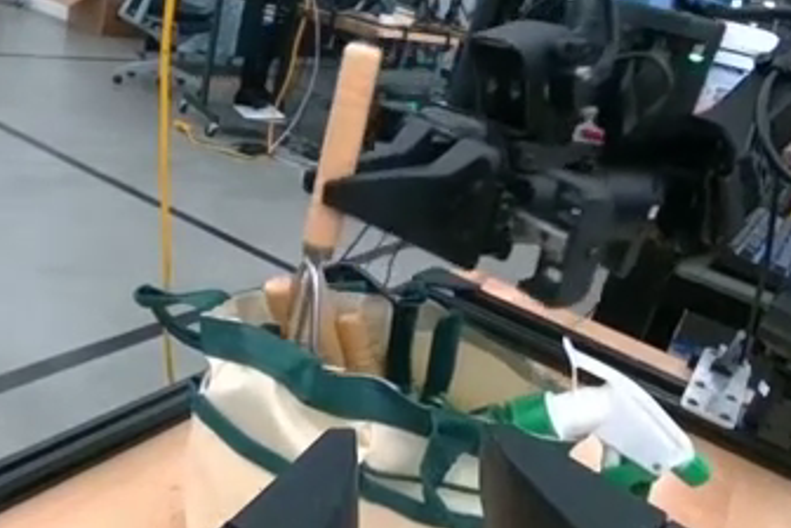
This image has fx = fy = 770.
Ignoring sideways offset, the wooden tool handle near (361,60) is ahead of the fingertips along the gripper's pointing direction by 9.7 in.
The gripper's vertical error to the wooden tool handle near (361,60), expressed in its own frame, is 1.9 in up.
